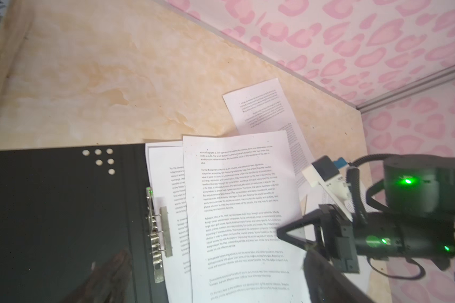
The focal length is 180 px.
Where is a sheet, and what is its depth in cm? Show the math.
Position in the image: (242, 197)
Opposite edges: (190, 228), (290, 221)
Size in pixels = sqrt((290 - 190)**2 + (228 - 221)**2) = 100 px
Actual size ~ 17.4 cm
Depth = focal length * actual size / size in pixels = 180 * 17.4 / 100 = 31.3 cm
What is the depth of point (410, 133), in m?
0.63
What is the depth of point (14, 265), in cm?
20.6
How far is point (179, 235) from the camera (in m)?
0.30
